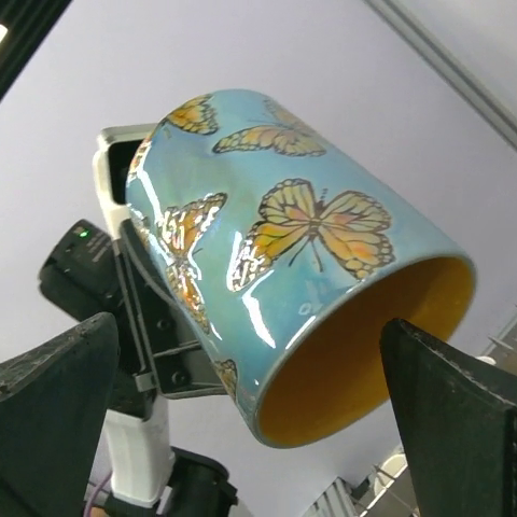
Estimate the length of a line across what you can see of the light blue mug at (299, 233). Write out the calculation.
Actual size ≈ 7.2 cm
Endpoints: (198, 337), (363, 169)
Size in pixels = √((363 - 198)² + (337 - 169)²) = 235 px
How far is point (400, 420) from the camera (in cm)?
12.7
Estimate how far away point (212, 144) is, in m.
0.155
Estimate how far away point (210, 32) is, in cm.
76.5
